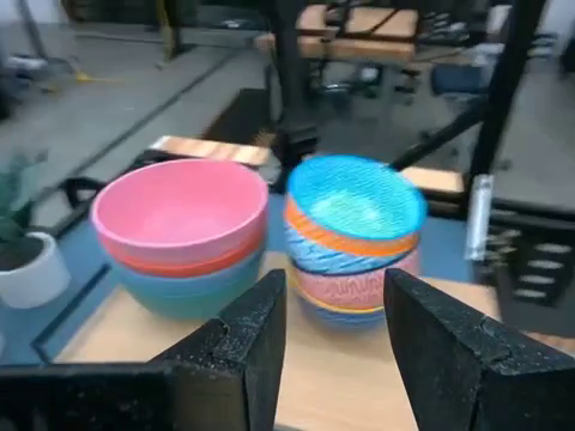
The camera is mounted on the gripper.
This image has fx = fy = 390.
Q1. Homework: in the wrist camera image, how far above or below the gripper axis is the teal-blue bowl @ 187,291? Tell me briefly.
A1. Target offset 113 mm down.

Q2. Lateral offset, tool tip to the teal-blue bowl @ 187,291? Tell me briefly.
A2. Maybe 106 mm to the left.

Q3. Say the depth of the orange-red patterned bowl @ 351,249. Answer in a sentence.
A3. The camera is 307 mm from the orange-red patterned bowl @ 351,249.

Q4. How far must the arm move sideways so the gripper is aligned with the orange-red patterned bowl @ 351,249? Answer in a sentence.
A4. I'd say 29 mm to the right.

Q5. Give me the depth of the teal-blue bowl @ 187,291. Answer in a sentence.
A5. It's about 326 mm away.

